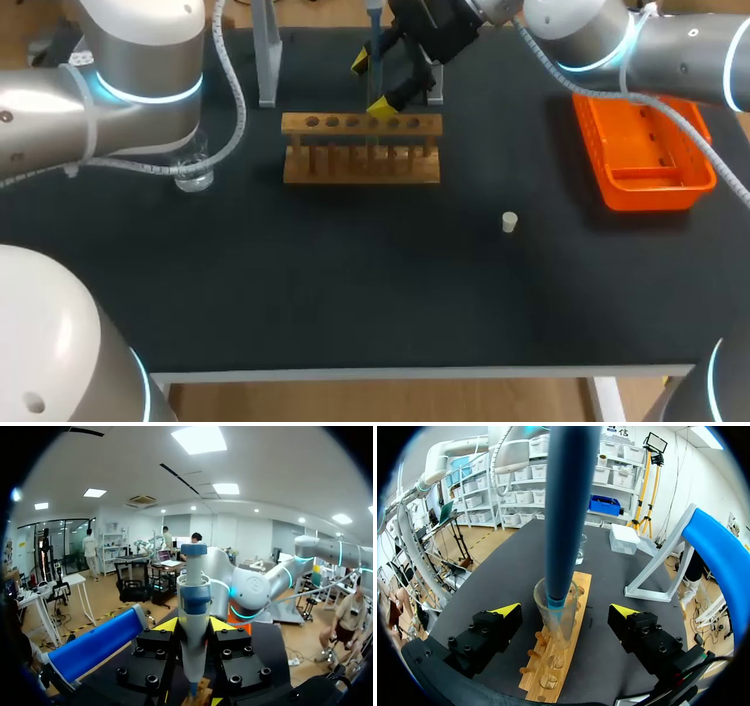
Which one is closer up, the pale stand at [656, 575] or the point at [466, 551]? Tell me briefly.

The pale stand at [656, 575], it seems.

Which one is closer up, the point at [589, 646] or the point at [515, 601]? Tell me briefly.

The point at [589, 646], it seems.

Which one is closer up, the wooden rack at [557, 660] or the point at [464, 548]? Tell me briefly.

The wooden rack at [557, 660], it seems.

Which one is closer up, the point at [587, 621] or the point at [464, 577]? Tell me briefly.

The point at [587, 621], it seems.

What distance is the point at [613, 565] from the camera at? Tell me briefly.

Approximately 38.5 centimetres.

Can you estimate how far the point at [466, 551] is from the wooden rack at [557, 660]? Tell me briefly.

About 187.5 centimetres.

